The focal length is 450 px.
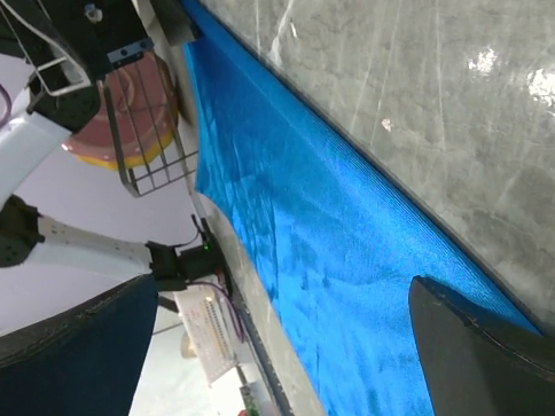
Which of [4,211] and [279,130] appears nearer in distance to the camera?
[279,130]

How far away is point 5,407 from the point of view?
0.075 metres

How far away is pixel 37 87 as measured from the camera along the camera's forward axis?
1.709 ft

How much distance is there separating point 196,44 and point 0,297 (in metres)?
0.934

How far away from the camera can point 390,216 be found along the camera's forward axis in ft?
0.487

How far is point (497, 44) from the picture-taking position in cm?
9.2

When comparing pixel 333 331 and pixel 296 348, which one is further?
pixel 296 348

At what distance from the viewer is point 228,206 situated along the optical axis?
500mm

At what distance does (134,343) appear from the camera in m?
0.133

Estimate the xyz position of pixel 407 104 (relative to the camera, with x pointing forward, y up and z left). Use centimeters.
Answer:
(12.9, 3.0, -3.7)

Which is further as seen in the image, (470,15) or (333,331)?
(333,331)

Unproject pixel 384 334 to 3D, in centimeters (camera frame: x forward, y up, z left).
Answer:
(18.6, -5.3, -4.5)

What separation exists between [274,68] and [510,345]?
0.185 meters

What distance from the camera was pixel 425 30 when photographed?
11.3 cm

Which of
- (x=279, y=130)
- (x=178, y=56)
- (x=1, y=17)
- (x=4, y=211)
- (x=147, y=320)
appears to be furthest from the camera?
(x=4, y=211)

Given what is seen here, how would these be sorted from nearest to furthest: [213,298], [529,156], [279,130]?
1. [529,156]
2. [279,130]
3. [213,298]

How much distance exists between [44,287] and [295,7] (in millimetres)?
1099

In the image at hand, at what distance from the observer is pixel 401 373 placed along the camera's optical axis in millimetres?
180

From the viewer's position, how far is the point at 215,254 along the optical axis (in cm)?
84.6

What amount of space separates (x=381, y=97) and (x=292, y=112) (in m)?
0.077

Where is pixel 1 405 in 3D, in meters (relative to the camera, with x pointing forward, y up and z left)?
(0.075, -0.033, 0.046)

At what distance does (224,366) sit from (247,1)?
1.262 meters

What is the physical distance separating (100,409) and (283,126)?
0.165m
